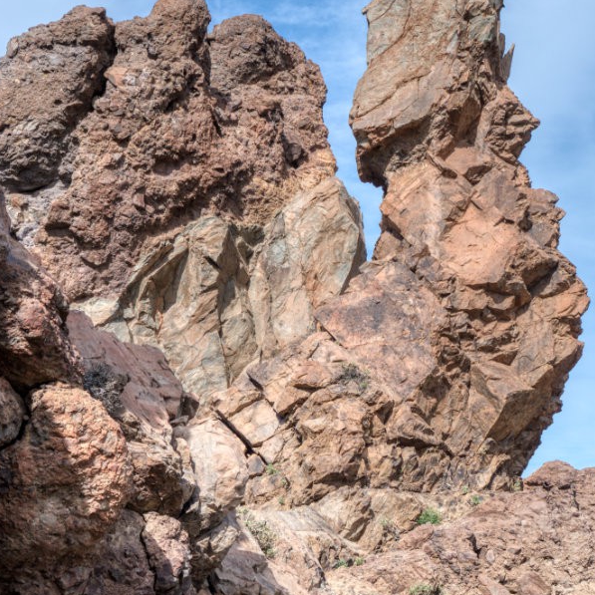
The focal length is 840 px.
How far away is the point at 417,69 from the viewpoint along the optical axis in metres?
20.2

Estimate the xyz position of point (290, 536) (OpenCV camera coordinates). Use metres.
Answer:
(-0.07, 3.22, 11.52)

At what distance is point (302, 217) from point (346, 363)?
5.96m

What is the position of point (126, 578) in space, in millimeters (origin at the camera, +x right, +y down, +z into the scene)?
(-1350, 2246, 7016)

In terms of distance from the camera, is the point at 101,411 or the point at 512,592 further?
the point at 512,592

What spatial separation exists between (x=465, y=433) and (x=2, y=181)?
41.0 ft

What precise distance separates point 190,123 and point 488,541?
13276 mm

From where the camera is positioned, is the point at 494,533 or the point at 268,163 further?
the point at 268,163

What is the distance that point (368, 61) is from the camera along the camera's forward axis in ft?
69.4

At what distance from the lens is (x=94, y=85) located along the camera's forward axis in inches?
842

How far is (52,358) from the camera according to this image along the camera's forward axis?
644 centimetres

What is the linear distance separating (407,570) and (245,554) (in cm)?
434

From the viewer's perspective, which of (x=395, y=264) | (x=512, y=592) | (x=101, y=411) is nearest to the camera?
(x=101, y=411)

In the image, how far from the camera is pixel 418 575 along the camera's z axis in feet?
40.6

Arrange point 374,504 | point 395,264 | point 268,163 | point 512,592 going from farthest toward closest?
point 268,163 > point 395,264 > point 374,504 > point 512,592

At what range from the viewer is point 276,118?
23.9 metres

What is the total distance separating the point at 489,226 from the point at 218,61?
9.64m

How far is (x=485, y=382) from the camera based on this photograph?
1879 centimetres

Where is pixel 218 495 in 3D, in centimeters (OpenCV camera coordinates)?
(-72, 187, 815)

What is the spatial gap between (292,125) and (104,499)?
62.9ft

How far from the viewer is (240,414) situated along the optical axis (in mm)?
17833

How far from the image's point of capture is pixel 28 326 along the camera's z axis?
248 inches

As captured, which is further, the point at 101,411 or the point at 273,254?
the point at 273,254
